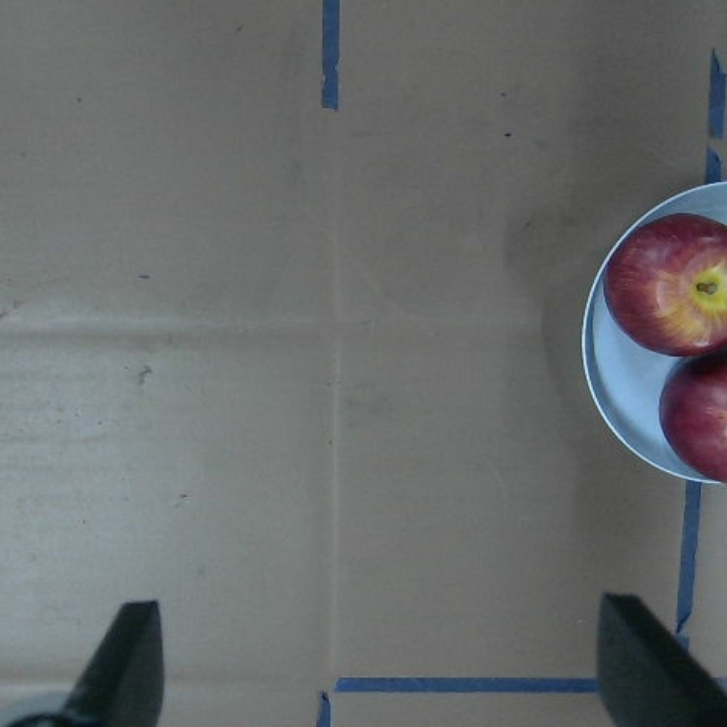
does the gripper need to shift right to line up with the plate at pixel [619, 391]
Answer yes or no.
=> Yes
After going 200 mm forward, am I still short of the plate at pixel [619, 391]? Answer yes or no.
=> Yes
